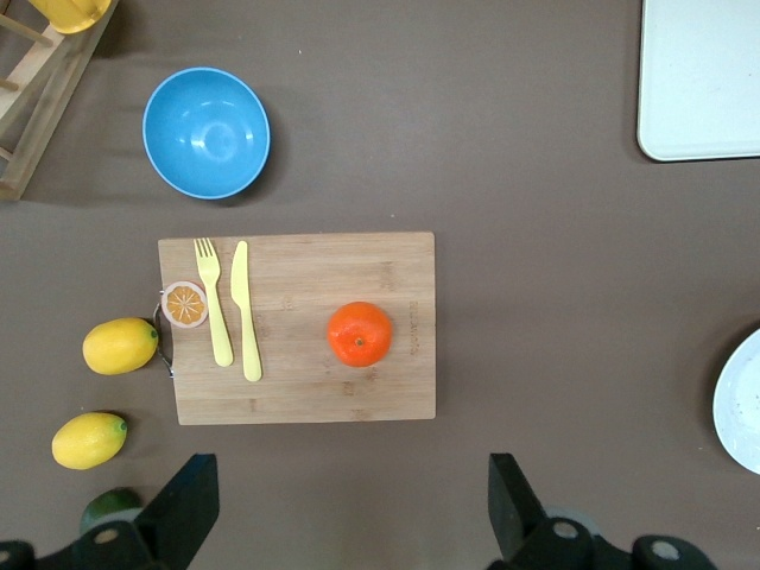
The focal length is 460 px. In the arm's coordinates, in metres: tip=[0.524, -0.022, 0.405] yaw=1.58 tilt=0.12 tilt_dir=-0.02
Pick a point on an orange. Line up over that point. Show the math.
Orange: at (360, 329)
Where the gripper would land: (376, 273)
Gap right in the image ≈ -0.017 m
Gap up in the image ≈ -0.052 m
Image right, in the arm's axes = (cos(yaw), sin(yaw)) = (cos(1.58), sin(1.58)) = (-0.009, 1.000)
Image up, in the arm's axes = (-sin(yaw), cos(yaw)) = (-1.000, -0.009)
Move = gap right × image right + gap up × image up = -0.017 × (-0.009, 1.000) + (-0.052) × (-1.000, -0.009) = (0.052, -0.017) m
Goal = tip + move = (0.524, -0.022) + (0.052, -0.017) = (0.576, -0.039) m
Distance to move = √(0.052² + (-0.017)²) = 0.055 m
Lined up before the move (within 0.02 m)? 0.055 ≥ 0.02, so no
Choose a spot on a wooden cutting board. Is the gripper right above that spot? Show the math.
Wooden cutting board: at (304, 276)
Where the gripper would land: (376, 273)
Gap right in the image ≈ -0.086 m
Gap up in the image ≈ -0.001 m
Image right, in the arm's axes = (cos(yaw), sin(yaw)) = (cos(1.58), sin(1.58)) = (-0.009, 1.000)
Image up, in the arm's axes = (-sin(yaw), cos(yaw)) = (-1.000, -0.009)
Move = gap right × image right + gap up × image up = -0.086 × (-0.009, 1.000) + (-0.001) × (-1.000, -0.009) = (0.002, -0.086) m
Goal = tip + move = (0.524, -0.022) + (0.002, -0.086) = (0.526, -0.108) m
Distance to move = √(0.002² + (-0.086)²) = 0.086 m
Lined up (within 0.02 m)? 0.086 ≥ 0.02, so no
